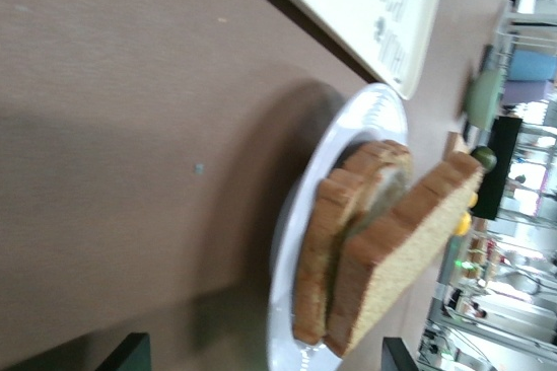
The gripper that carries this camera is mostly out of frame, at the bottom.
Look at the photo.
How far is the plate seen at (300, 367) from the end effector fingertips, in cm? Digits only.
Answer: 9
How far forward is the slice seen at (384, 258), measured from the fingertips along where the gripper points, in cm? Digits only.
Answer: 4
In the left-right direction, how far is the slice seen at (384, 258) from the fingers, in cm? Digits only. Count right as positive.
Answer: 6
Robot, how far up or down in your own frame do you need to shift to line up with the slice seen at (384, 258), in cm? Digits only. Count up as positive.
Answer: 3
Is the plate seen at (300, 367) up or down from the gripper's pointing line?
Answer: down
